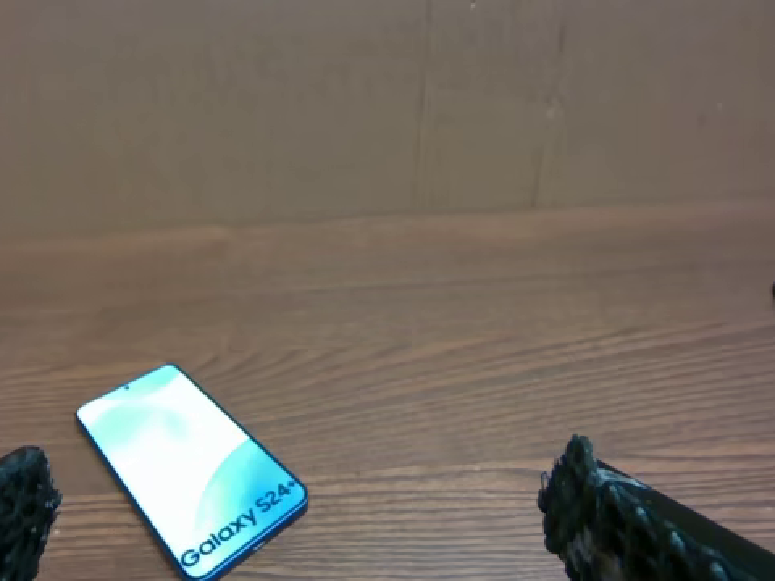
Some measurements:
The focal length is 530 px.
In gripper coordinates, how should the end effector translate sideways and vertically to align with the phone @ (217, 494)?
Shift 5.0 cm to the left and 15.1 cm down.
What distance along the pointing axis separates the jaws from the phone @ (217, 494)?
Looks like 13.4 cm.
